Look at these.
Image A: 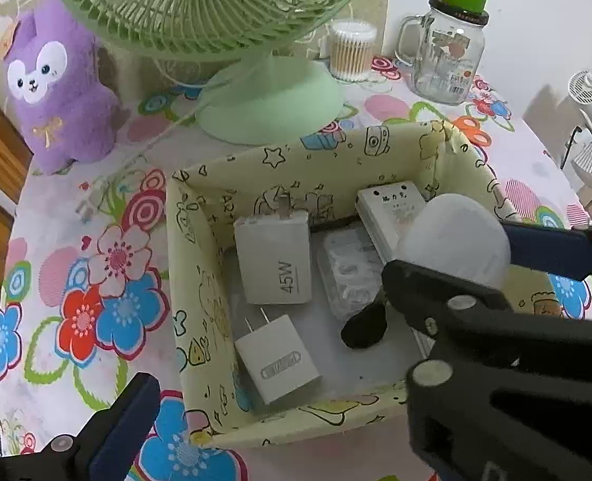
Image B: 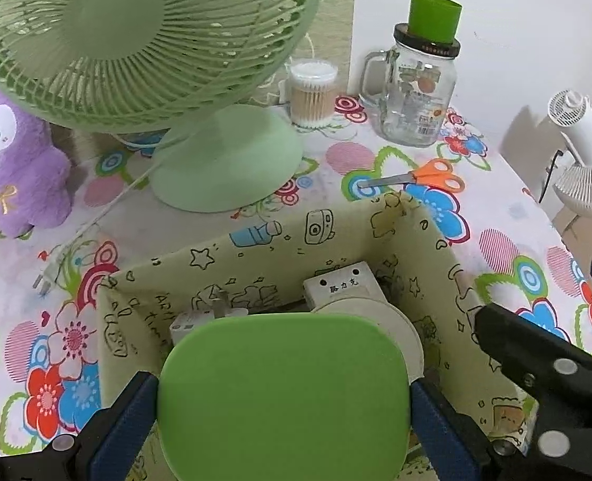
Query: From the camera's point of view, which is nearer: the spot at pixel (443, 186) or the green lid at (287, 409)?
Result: The nearer one is the green lid at (287, 409).
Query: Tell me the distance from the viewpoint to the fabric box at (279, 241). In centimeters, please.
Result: About 17.7 centimetres.
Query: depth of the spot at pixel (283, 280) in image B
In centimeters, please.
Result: Estimated at 20.4 centimetres.
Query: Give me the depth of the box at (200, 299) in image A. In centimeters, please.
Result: Looks like 15.7 centimetres.
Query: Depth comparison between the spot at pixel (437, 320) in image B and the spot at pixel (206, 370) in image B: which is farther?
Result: The spot at pixel (437, 320) in image B, by depth.
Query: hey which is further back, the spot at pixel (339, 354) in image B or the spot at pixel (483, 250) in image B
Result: The spot at pixel (483, 250) in image B is the more distant one.
